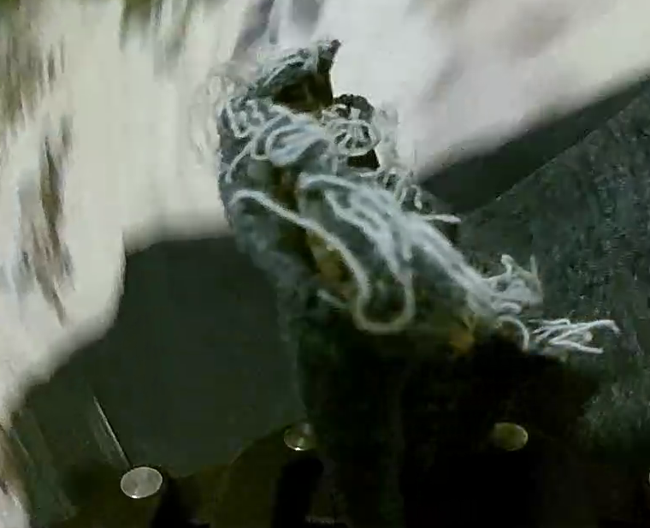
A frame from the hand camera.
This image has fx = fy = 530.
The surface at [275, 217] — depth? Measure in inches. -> Approx. 2.7 inches.
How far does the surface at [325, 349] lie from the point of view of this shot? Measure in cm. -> Approx. 6.5 centimeters.
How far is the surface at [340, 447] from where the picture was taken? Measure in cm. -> Approx. 7.2 centimeters.
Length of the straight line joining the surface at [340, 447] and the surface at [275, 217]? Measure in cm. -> Approx. 3.3 centimeters.
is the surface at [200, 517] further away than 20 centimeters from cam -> No.
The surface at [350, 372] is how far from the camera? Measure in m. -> Approx. 0.066 meters.
